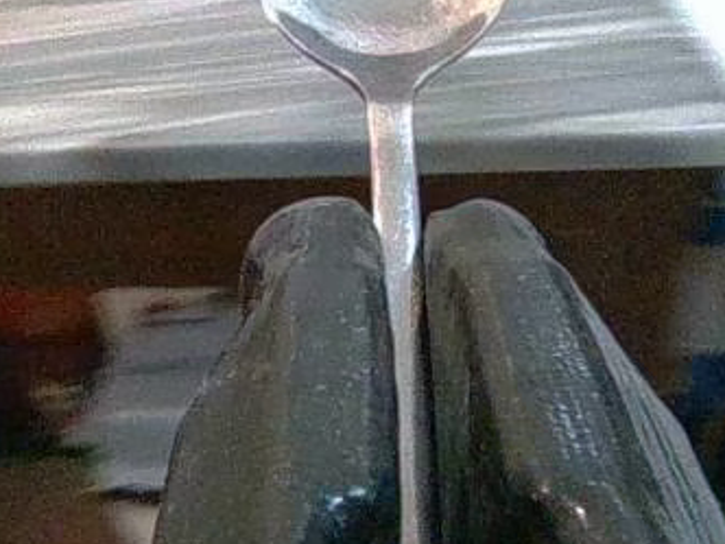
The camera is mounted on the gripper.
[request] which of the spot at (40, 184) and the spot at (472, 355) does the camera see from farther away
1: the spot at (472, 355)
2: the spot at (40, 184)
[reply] 2: the spot at (40, 184)
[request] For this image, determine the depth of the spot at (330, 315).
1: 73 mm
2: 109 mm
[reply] 1: 73 mm
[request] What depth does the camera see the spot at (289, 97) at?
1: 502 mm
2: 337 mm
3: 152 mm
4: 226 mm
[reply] 2: 337 mm
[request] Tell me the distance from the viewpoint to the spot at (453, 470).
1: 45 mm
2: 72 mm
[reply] 2: 72 mm
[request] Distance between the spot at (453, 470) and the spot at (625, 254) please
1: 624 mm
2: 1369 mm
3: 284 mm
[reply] 3: 284 mm
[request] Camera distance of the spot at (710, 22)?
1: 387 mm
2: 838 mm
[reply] 1: 387 mm
